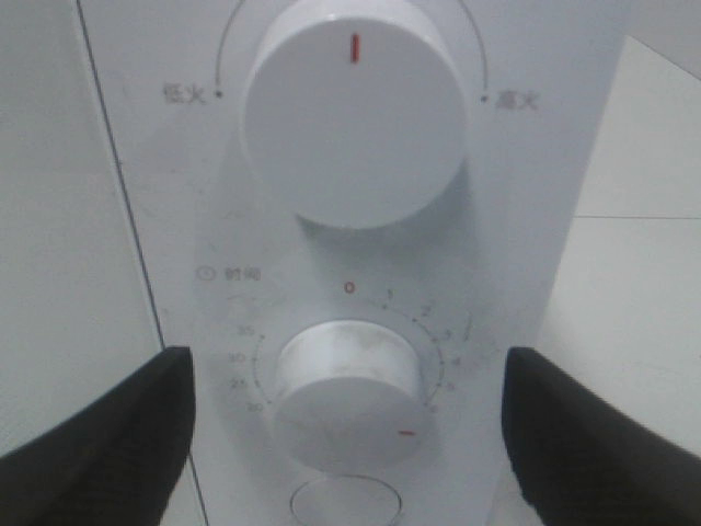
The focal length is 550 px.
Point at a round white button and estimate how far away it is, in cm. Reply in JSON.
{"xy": [354, 109], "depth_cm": 9.2}
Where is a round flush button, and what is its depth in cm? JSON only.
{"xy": [346, 499], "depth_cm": 17.8}
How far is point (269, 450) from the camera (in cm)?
16.4
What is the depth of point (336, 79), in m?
0.089
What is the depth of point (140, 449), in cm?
8.8
